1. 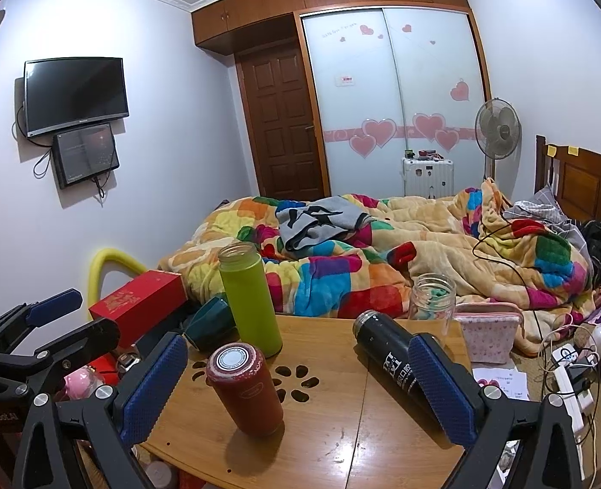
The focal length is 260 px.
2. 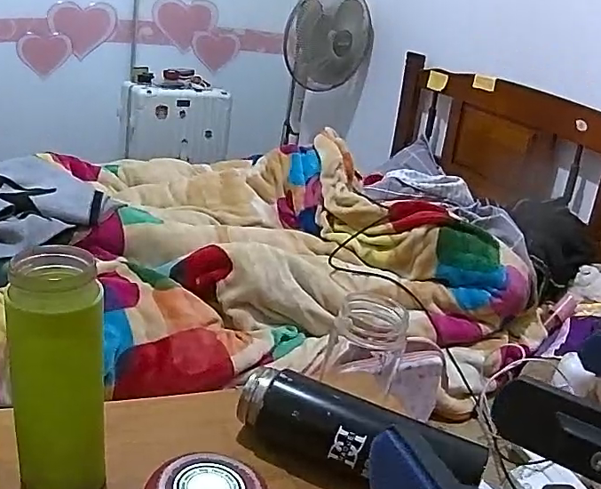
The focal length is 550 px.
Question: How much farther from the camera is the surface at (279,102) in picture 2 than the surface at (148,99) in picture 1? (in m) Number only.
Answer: 1.07

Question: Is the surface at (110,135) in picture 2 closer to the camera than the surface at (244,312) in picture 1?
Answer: no

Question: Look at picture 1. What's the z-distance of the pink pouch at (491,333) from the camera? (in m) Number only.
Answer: 0.45

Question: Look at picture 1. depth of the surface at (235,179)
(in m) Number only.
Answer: 2.76

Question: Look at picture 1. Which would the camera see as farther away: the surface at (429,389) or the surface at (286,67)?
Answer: surface at (286,67)

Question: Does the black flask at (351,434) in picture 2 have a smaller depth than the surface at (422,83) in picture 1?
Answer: yes

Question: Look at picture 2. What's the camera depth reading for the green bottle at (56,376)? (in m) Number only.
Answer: 0.30

